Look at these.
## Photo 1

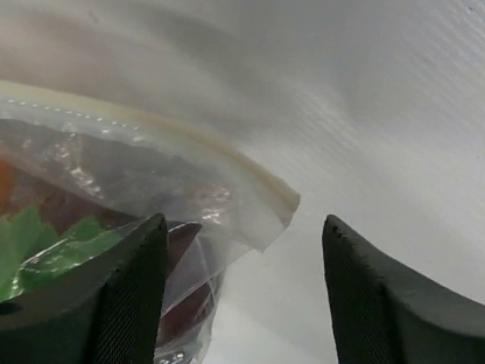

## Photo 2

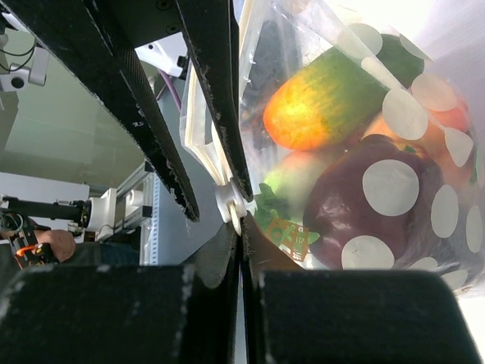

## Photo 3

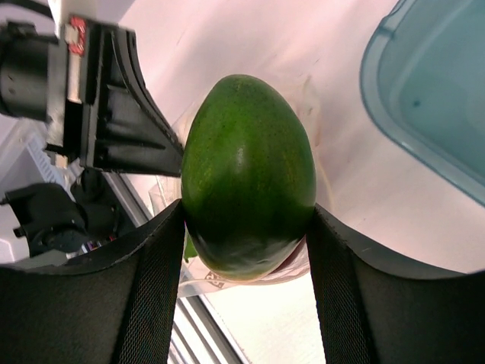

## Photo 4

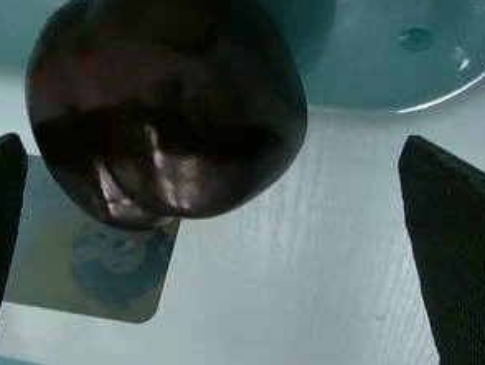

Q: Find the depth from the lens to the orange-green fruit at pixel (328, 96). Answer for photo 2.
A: About 0.20 m.
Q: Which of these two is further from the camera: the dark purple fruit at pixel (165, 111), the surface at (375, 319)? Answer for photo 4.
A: The surface at (375, 319).
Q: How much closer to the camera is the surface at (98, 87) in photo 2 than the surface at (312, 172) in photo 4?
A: 0.11 m.
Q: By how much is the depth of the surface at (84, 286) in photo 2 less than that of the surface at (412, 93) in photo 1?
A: 0.12 m.
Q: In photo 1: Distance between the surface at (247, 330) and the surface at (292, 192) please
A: About 0.13 m.
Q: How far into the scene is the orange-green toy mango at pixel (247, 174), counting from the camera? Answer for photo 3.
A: About 0.12 m.
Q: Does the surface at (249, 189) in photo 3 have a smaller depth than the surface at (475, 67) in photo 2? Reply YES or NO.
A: YES.
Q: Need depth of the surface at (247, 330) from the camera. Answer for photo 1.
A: About 0.29 m.
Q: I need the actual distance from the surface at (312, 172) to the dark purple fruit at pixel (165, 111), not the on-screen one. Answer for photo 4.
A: About 0.09 m.
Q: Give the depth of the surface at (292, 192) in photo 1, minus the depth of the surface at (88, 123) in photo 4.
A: 0.06 m.
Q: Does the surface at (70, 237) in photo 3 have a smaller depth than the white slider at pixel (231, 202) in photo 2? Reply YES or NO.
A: NO.
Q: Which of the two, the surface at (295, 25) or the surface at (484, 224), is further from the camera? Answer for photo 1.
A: The surface at (484, 224).
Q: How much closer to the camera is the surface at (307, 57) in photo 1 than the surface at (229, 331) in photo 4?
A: 0.13 m.
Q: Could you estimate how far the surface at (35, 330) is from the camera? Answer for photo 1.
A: About 0.06 m.
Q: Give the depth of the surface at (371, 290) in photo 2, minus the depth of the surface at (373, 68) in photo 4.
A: -0.14 m.
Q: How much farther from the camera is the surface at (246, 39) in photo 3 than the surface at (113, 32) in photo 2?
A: 0.33 m.
